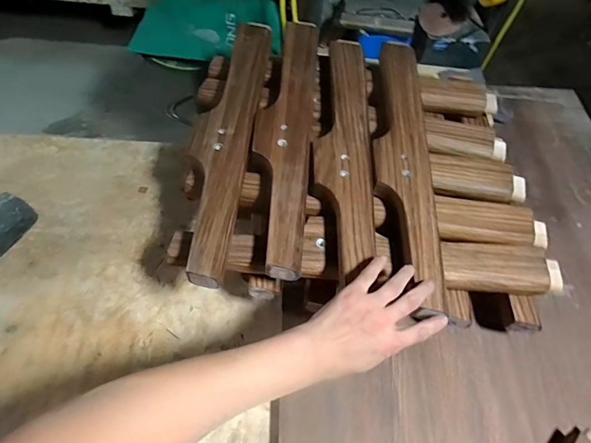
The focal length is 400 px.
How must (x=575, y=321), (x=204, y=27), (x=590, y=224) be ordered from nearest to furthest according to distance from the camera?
(x=575, y=321)
(x=590, y=224)
(x=204, y=27)

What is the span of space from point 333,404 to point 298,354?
0.196 metres

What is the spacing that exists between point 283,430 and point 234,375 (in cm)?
22.2

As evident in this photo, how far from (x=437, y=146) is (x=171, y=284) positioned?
0.514 meters

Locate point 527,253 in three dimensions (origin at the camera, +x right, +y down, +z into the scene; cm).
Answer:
(33.6, 4.6, 57.6)

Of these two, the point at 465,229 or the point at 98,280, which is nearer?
the point at 465,229

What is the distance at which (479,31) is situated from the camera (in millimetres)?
884

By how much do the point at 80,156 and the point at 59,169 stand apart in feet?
0.155

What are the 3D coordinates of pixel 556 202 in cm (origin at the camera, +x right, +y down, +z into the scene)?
(51.8, -3.8, 78.7)

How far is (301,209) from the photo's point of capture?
1.777ft

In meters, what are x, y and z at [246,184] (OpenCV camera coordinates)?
(-0.074, -0.056, 0.602)

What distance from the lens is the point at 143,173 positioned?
79.5cm

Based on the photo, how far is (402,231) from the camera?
539mm

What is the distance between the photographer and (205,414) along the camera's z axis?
0.341 m

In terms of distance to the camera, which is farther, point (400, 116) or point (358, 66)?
point (358, 66)

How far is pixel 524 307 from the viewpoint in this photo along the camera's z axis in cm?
57.2

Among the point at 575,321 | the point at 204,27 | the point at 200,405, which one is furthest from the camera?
the point at 204,27

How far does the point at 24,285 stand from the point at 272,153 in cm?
46.5

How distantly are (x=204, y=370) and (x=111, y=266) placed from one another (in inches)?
16.00

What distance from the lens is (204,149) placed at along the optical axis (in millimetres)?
586

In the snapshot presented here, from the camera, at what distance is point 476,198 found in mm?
622

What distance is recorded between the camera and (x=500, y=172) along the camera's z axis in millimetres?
654

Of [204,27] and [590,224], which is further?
[204,27]
